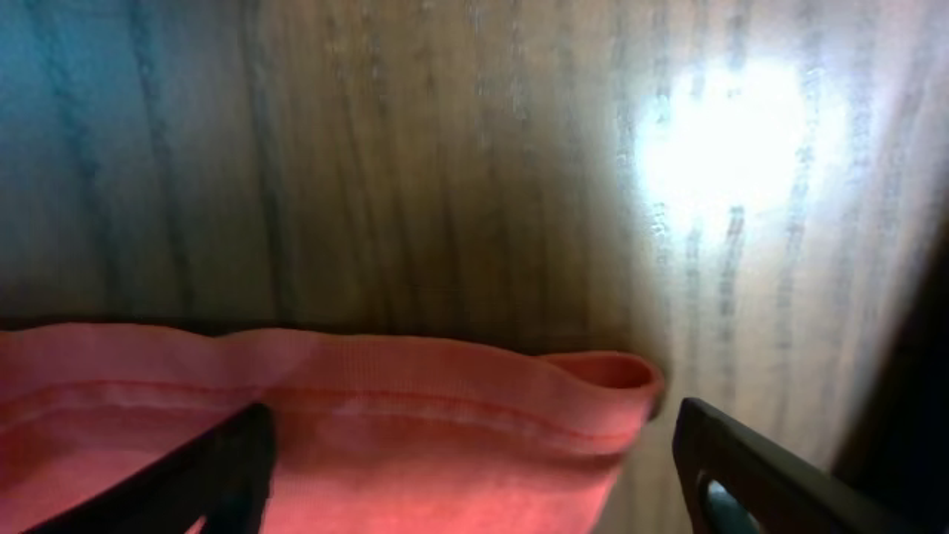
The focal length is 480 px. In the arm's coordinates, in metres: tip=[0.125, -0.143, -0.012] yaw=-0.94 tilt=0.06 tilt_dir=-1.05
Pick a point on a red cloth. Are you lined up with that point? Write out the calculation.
Red cloth: at (450, 436)
Going straight down, the gripper lands at: (469, 441)
Offset right in the image ≈ -0.004 m
Offset up in the image ≈ 0.005 m
Image right, in the arm's axes = (cos(yaw), sin(yaw)) = (cos(-0.94), sin(-0.94)) = (0.590, -0.808)
Image up, in the arm's axes = (-sin(yaw), cos(yaw)) = (0.808, 0.590)
Move = offset right × image right + offset up × image up = -0.004 × (0.590, -0.808) + 0.005 × (0.808, 0.590) = (0.002, 0.006) m
Target = tip + move = (0.125, -0.143) + (0.002, 0.006) = (0.127, -0.137) m
Distance to move = √(0.002² + 0.006²) = 0.006 m
Lined up (within 0.02 m)? 0.006 < 0.02, so yes
